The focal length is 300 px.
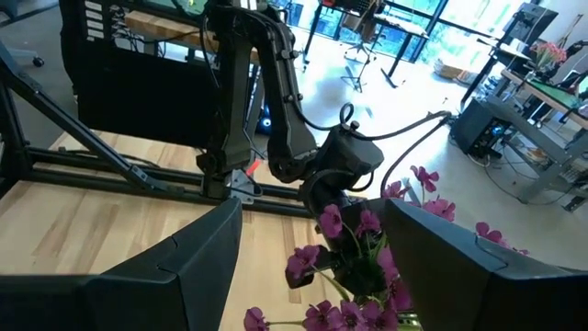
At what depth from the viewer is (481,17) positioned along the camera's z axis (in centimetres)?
405.4

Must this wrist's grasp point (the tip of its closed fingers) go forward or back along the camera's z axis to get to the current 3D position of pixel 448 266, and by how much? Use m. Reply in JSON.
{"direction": "back", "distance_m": 0.037}

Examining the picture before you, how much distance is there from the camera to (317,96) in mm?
3249

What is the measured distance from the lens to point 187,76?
1.453 m

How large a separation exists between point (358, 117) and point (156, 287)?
3241mm

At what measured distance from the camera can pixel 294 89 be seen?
43.9 cm

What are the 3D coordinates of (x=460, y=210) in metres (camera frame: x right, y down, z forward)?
(1.368, 0.388, 2.417)

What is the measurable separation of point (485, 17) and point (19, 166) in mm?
5102

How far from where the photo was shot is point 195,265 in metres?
0.065

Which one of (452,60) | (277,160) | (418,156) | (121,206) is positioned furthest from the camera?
(452,60)

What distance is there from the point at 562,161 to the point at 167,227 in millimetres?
3242

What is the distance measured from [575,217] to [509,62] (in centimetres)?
172.6

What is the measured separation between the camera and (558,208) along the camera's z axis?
114.65 inches

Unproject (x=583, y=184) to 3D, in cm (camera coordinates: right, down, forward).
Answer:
(270.3, 20.6, 275.0)

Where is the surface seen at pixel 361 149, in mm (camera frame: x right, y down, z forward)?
(88, -16, 381)

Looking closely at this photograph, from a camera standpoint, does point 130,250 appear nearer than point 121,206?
Yes

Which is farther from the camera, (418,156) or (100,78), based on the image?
(418,156)

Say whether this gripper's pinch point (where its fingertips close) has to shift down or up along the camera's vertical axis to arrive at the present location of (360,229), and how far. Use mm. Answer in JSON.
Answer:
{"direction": "down", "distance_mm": 60}

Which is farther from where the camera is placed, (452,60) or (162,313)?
(452,60)

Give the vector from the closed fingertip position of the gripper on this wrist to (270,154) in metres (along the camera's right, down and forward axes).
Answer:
(-0.043, -0.031, 0.341)

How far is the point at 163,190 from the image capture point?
0.605 meters

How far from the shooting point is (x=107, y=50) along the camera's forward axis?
56.07 inches

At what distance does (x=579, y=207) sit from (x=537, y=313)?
13.738ft

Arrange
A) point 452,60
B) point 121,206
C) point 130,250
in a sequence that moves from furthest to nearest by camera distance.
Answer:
point 452,60 > point 121,206 > point 130,250

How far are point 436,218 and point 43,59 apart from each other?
10.262 feet

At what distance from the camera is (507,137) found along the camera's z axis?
309.4 centimetres

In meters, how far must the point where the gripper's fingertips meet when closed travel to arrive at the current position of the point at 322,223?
0.281
